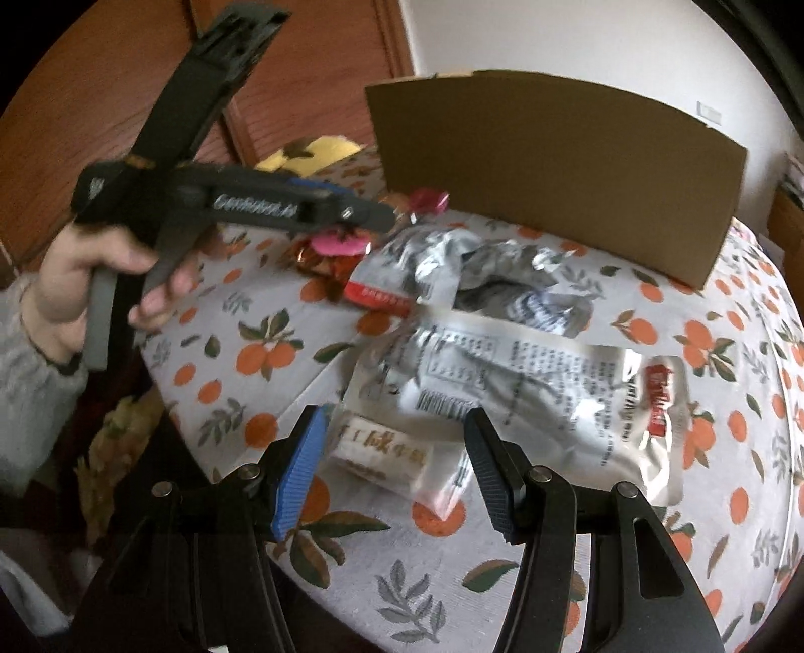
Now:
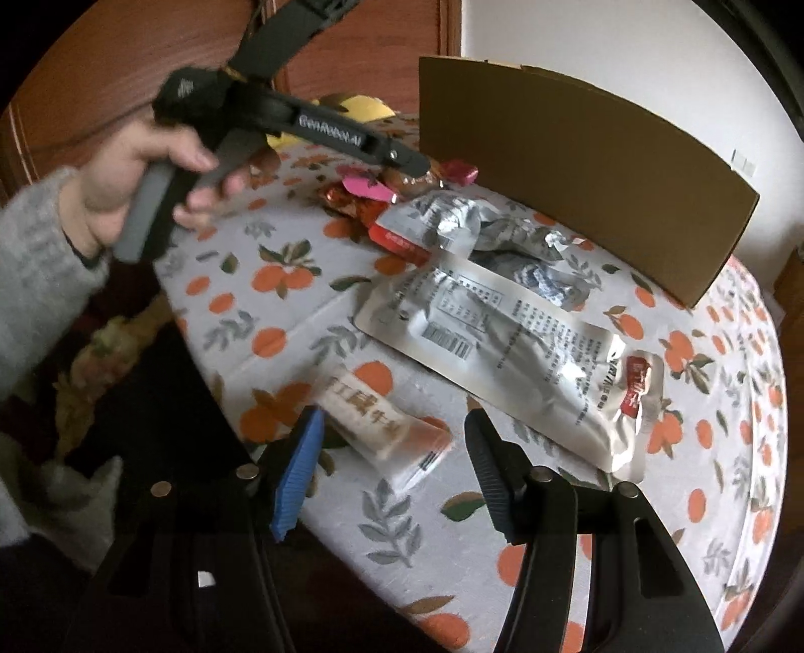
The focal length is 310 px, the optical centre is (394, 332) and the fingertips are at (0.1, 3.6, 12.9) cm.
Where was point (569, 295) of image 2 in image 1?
[570, 317]
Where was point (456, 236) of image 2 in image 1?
[437, 278]
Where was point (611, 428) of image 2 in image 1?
[641, 455]
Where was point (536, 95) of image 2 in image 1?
[494, 99]
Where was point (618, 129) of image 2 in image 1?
[587, 117]
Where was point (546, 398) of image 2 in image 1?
[565, 446]
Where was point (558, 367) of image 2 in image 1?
[572, 410]
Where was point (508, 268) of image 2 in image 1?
[499, 303]
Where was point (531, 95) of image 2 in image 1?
[489, 101]
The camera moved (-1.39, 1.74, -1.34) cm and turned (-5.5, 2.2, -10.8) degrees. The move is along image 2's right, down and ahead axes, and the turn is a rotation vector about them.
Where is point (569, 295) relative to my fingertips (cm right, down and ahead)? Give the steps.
Same point in image 1: (570, 317)
Lens distortion: too large to triangulate
Depth by eye ≈ 15.7 cm
Right of the camera ≈ 10.1 cm
Down from the camera ≈ -2.2 cm
From the fingertips = (right, down, depth) - fingertips = (10.1, -2.2, 15.7) - (0.1, 3.6, 12.9) = (10.0, -5.8, 2.8) cm
Would closing now pinch that exact spot? no
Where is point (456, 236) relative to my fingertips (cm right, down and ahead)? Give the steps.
Same point in image 1: (437, 278)
Lens distortion: too large to triangulate
Depth by eye ≈ 18.3 cm
Right of the camera ≈ 3.9 cm
Down from the camera ≈ -6.0 cm
From the fingertips = (right, down, depth) - fingertips = (3.9, -6.0, 18.3) - (0.1, 3.6, 12.9) = (3.8, -9.6, 5.4) cm
Would closing now pinch that exact spot? no
